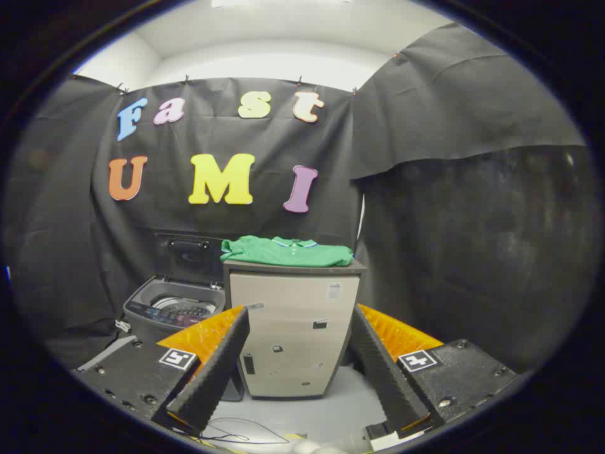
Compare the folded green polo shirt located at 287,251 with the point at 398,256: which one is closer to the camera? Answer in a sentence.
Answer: Measured from the camera, the closer of the folded green polo shirt located at 287,251 and the point at 398,256 is the folded green polo shirt located at 287,251.
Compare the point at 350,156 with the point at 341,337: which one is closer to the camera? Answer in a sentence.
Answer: Measured from the camera, the closer of the point at 350,156 and the point at 341,337 is the point at 341,337.
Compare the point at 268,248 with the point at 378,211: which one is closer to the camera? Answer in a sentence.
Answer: Measured from the camera, the closer of the point at 268,248 and the point at 378,211 is the point at 268,248.
